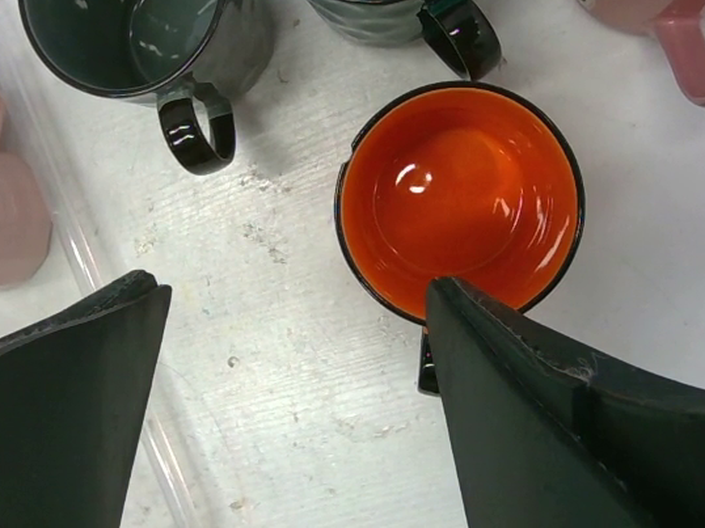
If a grasp were aimed at the exact centre of this view, on which side of the gripper would the black mug seen at (147, 22) be, left or right?
Answer:
left
Would at least one of these be false in the camera view: 'the black mug seen at (147, 22) is right of the gripper', 'the gripper is left of the black mug seen at (147, 22)'?
Answer:
yes
